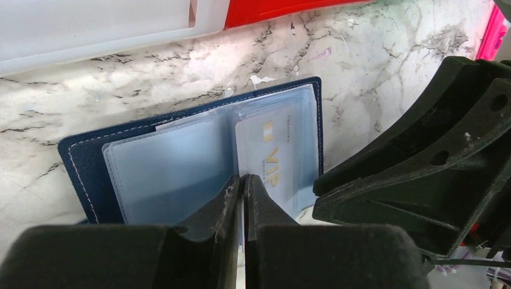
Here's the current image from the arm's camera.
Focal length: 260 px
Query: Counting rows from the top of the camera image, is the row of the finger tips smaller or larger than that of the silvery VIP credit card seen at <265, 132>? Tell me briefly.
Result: The row number is larger for the finger tips.
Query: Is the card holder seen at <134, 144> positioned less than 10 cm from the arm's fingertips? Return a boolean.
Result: true
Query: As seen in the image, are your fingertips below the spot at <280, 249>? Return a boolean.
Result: False.
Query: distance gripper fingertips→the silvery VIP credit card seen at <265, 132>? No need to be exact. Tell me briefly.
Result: The silvery VIP credit card seen at <265, 132> sits 3 cm from the gripper's fingertips.
